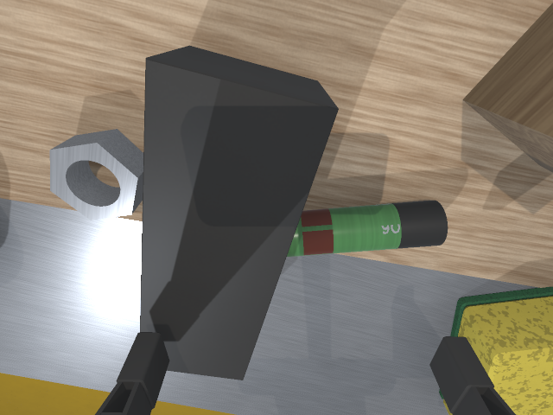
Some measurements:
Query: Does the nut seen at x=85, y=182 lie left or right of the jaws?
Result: left
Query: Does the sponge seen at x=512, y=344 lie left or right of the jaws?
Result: right
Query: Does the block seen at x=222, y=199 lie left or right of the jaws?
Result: left
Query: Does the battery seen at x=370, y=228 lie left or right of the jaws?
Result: right
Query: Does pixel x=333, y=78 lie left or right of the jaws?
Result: right
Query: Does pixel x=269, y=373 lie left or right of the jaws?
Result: left
